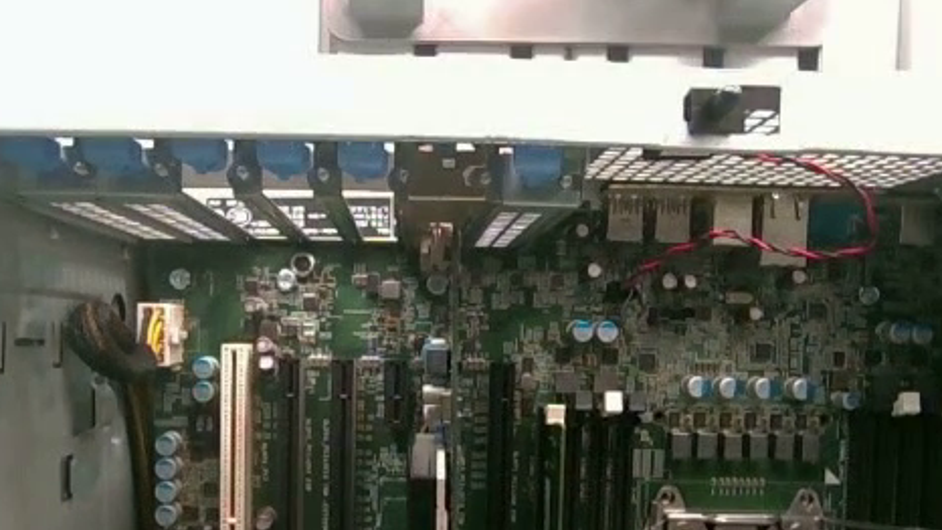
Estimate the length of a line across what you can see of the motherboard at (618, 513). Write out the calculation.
Actual size: about 28.5 cm
Endpoints: (161, 529), (880, 504)
Size in pixels = sqrt((880 - 161)^2 + (529 - 504)^2) = 719 px
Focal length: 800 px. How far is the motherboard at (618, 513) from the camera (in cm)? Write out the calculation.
Distance from the camera = focal length * actual size / size in pixels = 800 * 28.5 / 719 = 31.7 cm
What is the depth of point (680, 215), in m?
0.294
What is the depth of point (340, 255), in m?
0.310
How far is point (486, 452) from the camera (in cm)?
31.3
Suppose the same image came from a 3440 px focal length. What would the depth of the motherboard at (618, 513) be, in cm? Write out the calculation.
Distance from the camera = focal length * actual size / size in pixels = 3440 * 28.5 / 719 = 136.4 cm
